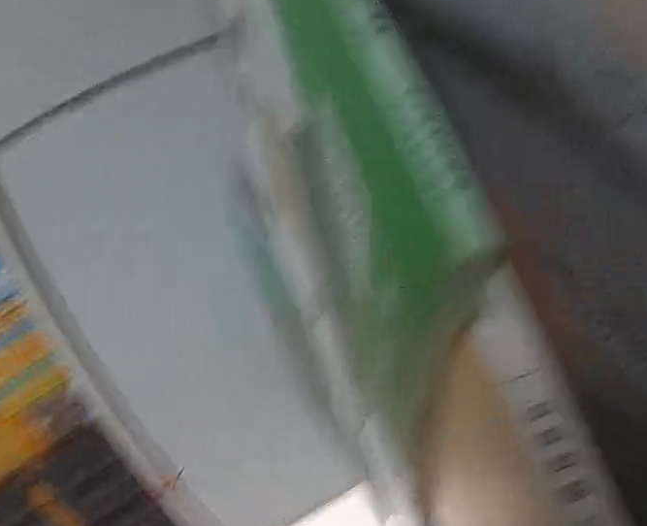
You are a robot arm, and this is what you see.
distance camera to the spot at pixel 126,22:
357 mm.
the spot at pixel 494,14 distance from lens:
99 mm.
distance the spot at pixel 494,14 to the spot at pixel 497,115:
21 mm.
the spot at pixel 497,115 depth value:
110 mm.
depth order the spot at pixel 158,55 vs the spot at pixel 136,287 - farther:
The spot at pixel 136,287.
